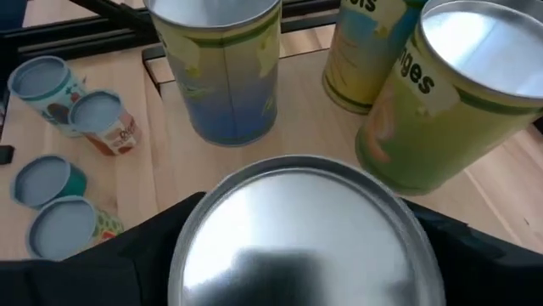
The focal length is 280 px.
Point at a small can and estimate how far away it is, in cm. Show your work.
Position in the image: (44, 82)
Edges: (39, 113), (71, 71)
Size in the image = √((71 − 39)² + (113 − 71)²) = 53 px
True size ≈ 6.3 cm
Depth = focal length × true size ÷ size in the image = 280 × 6.3 ÷ 53 = 33.3 cm
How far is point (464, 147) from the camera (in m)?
0.13
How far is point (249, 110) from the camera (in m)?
0.17
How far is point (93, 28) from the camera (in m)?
0.46
